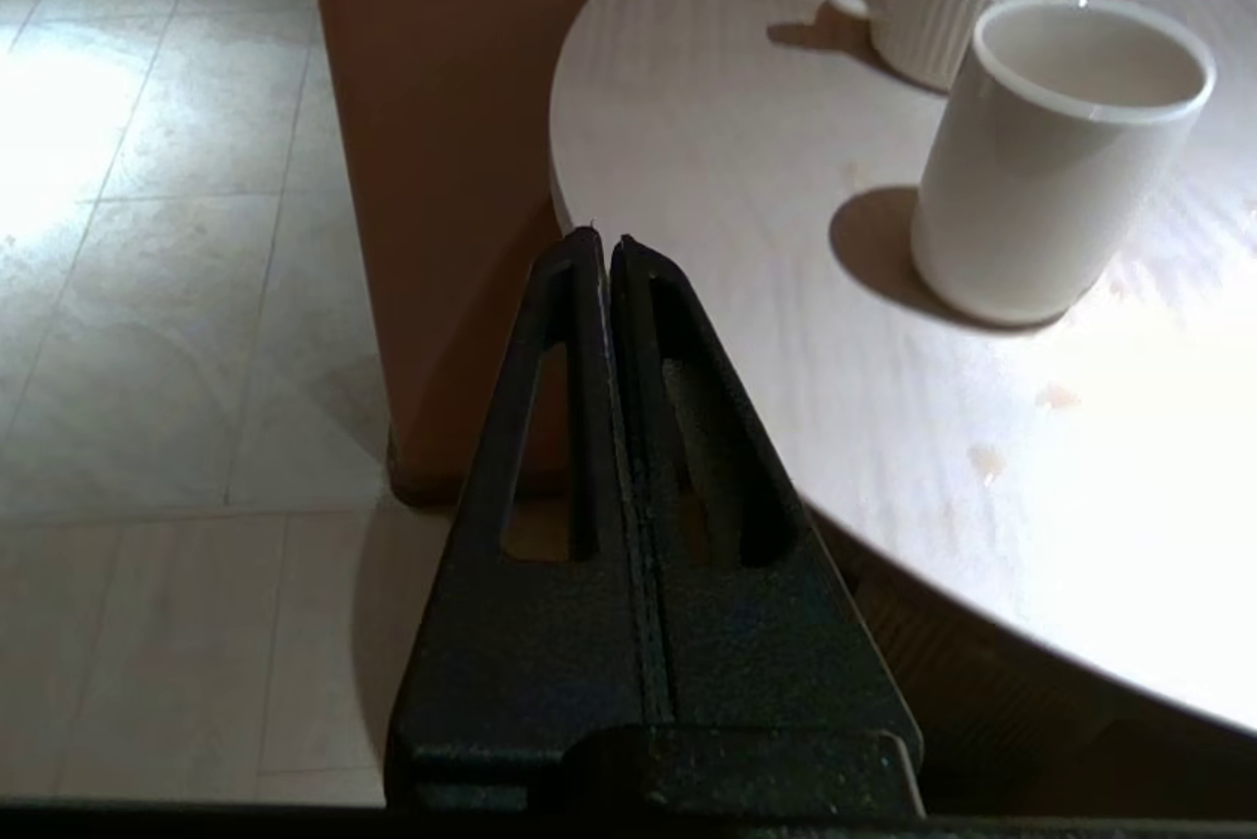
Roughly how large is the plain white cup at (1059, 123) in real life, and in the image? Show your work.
Actual size ~ 12.9 cm
Edge pixels: (966, 311), (1122, 0)
Size in pixels = sqrt((1122 - 966)**2 + (311 - 0)**2) = 348 px
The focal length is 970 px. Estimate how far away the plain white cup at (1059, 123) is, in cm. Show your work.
Depth = focal length * actual size / size in pixels = 970 * 12.9 / 348 = 36.0 cm
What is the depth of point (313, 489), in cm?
122.1
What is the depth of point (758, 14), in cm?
56.2
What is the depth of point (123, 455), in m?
1.250
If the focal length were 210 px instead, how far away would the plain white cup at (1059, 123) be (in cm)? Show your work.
Depth = focal length * actual size / size in pixels = 210 * 12.9 / 348 = 7.8 cm
